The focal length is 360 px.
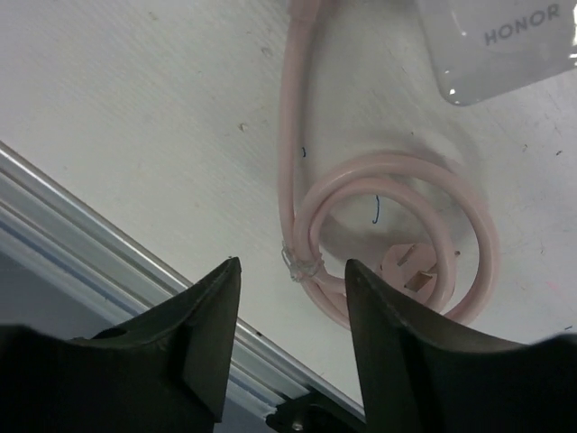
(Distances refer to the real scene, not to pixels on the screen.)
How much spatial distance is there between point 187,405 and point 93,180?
6.81 inches

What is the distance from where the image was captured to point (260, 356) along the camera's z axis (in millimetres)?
273

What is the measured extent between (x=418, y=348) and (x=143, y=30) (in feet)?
0.529

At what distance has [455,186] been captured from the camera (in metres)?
0.151

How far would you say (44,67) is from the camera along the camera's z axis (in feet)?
0.554

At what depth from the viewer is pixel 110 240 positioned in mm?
227

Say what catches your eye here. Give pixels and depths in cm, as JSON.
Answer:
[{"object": "white HONOR charger", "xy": [499, 41], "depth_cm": 12.7}, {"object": "aluminium rail", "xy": [90, 235], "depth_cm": 22.8}]

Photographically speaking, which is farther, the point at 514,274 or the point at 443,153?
the point at 514,274

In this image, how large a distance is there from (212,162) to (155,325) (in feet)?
0.387

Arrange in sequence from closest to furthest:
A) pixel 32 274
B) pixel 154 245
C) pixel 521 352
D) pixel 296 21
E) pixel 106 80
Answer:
pixel 521 352
pixel 296 21
pixel 106 80
pixel 154 245
pixel 32 274

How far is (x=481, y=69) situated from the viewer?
134 millimetres

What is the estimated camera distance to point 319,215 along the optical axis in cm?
16.9

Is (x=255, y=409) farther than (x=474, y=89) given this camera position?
Yes

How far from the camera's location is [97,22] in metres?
0.151

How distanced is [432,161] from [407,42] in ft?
0.170

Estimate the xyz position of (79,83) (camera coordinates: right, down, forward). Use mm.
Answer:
(-105, -67, 170)

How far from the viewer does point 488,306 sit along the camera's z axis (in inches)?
7.94

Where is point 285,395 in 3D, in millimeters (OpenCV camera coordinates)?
(-9, 146, 298)
